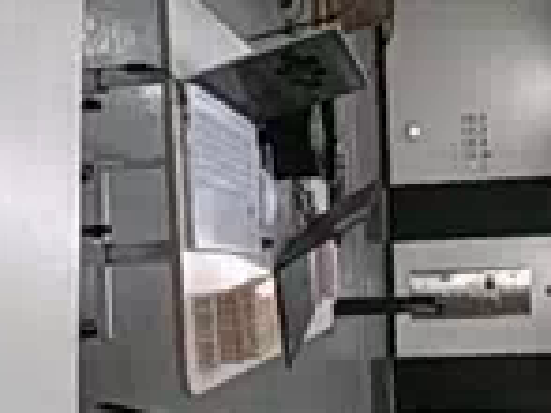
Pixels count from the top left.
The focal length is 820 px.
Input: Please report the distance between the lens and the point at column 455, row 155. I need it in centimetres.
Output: 941.2 centimetres.
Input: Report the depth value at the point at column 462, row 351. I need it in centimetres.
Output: 944.5 centimetres.
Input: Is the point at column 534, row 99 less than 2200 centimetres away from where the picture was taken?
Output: Yes.
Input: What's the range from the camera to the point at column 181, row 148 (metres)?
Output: 1.159 metres.
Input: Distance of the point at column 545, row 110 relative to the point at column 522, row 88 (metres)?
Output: 0.371 metres.
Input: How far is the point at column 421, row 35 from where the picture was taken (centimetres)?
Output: 956.9 centimetres.
